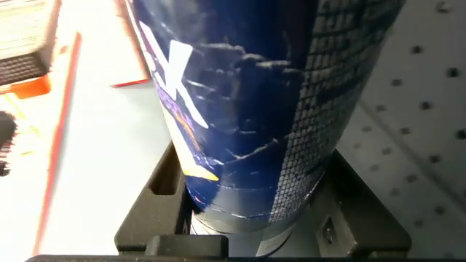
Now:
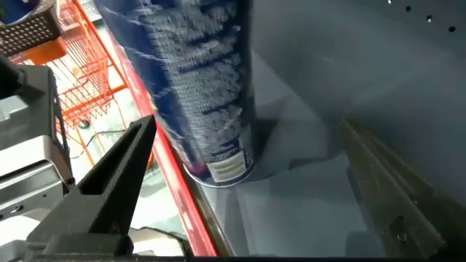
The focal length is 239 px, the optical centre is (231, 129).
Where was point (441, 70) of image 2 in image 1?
out of view
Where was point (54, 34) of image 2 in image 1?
[43, 72]
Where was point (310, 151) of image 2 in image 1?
out of view
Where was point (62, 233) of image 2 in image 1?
on the gripper
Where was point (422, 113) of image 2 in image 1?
out of view
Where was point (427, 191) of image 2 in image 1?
on the gripper
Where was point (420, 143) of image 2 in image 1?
out of view
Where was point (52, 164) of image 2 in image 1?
out of view
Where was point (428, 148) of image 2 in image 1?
out of view
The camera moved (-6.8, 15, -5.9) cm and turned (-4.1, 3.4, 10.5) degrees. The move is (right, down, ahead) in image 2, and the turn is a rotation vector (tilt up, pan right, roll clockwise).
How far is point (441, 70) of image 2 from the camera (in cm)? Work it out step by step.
Same point in image 1: out of view, so can't triangulate
Depth ≈ 25.6 cm
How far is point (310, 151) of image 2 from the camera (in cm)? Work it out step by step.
Same point in image 1: out of view, so can't triangulate
Depth ≈ 21.8 cm
